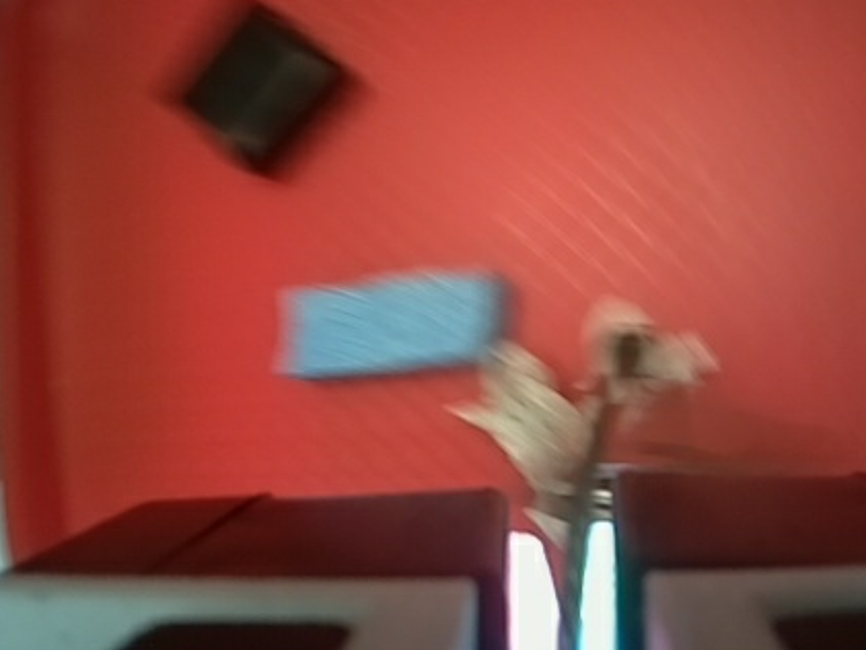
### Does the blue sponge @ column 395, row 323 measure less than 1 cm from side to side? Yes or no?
no

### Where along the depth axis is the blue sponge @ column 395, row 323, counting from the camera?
approximately 21.1 cm

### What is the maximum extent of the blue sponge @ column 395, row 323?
approximately 7.2 cm

